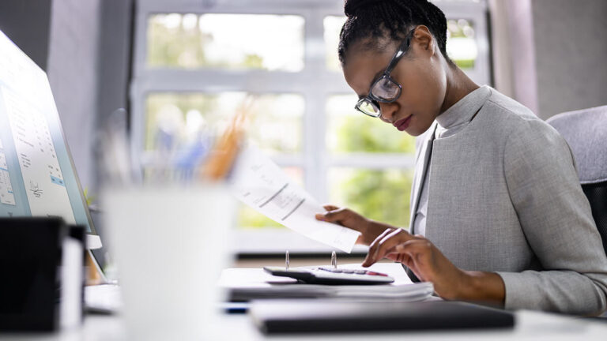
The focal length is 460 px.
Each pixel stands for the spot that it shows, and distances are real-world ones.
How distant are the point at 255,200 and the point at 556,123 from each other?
0.80 metres

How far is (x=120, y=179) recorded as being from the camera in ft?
0.95

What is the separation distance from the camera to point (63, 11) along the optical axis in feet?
7.86

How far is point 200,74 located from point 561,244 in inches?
108

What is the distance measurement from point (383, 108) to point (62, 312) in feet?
2.88

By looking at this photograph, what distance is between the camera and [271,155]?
3092mm

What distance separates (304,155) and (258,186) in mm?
2194

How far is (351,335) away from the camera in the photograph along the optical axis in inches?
12.7

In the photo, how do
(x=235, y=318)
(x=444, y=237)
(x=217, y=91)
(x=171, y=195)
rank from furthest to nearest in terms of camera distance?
(x=217, y=91)
(x=444, y=237)
(x=235, y=318)
(x=171, y=195)

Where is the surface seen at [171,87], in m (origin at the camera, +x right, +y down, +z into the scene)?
(-0.89, -0.56, 3.12)

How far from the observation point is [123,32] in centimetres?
309

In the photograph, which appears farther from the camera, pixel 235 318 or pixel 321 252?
pixel 321 252

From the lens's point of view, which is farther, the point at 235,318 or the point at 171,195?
the point at 235,318

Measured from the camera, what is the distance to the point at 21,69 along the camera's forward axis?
0.70m

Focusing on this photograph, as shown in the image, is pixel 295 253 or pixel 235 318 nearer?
pixel 235 318

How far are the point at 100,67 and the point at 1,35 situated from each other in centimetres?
261

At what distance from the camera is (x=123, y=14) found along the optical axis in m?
3.11

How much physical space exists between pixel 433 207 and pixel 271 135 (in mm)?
2244

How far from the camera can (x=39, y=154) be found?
2.17 feet

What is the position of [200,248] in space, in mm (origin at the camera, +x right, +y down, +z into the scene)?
(-65, 49, 294)

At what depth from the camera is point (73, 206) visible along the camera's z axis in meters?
0.75

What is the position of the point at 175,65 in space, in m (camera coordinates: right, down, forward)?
(-0.88, -0.72, 3.17)

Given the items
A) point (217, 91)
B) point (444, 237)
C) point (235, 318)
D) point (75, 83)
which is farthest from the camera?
point (217, 91)
